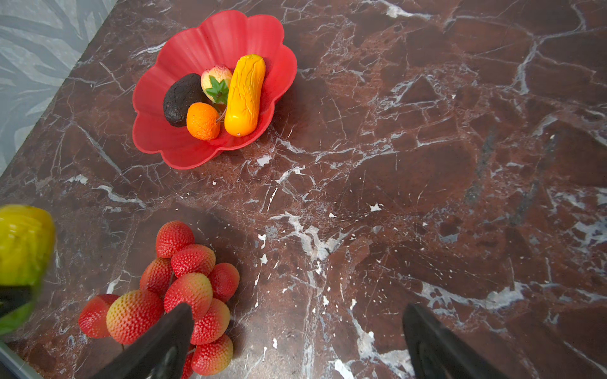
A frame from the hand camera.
**If a crop mistakenly cut the dark avocado out of the photo, which half was removed, right or left?**
Left.

**Which side border of the image, right or left, has less space between it and the dark avocado?**
Left.

